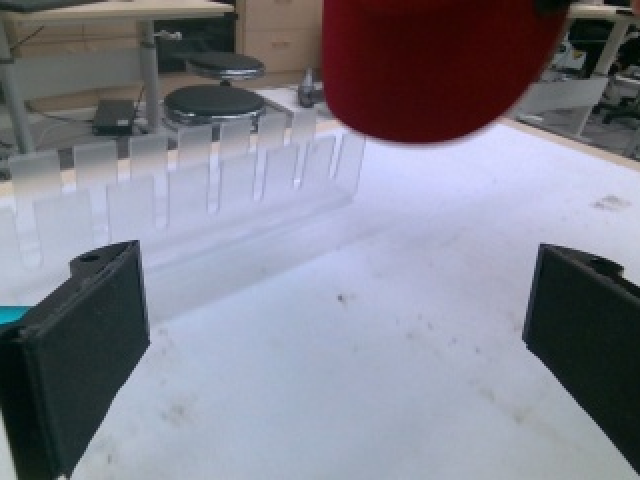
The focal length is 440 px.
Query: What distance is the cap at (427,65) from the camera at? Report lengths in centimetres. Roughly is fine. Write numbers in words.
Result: twenty-five centimetres
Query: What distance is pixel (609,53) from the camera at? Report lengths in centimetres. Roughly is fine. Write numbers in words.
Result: two hundred fifty-four centimetres
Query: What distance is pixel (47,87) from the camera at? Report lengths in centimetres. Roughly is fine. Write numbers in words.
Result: one hundred fifty-seven centimetres
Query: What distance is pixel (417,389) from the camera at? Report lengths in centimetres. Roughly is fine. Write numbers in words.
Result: twenty-four centimetres
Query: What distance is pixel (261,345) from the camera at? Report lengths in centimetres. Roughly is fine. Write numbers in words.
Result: twenty-five centimetres
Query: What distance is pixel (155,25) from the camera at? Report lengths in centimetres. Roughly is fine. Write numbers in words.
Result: one hundred ninety-three centimetres
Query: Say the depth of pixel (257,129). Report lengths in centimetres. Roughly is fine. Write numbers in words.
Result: thirty-seven centimetres
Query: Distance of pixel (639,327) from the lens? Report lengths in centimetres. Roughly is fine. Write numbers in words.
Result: seven centimetres
